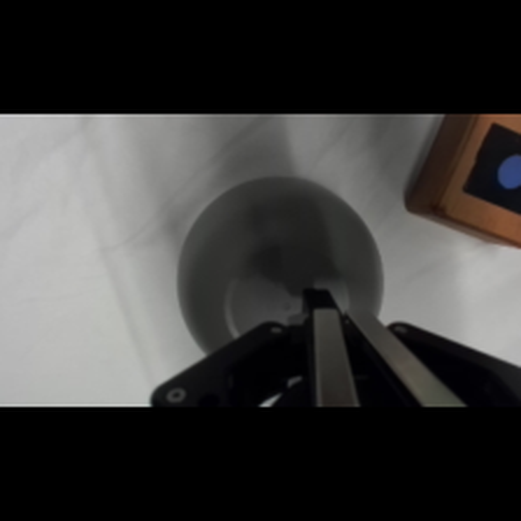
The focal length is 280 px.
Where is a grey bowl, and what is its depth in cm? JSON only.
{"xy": [247, 261], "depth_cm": 18.5}
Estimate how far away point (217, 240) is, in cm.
20.6
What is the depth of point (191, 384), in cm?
8.6
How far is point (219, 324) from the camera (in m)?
0.197
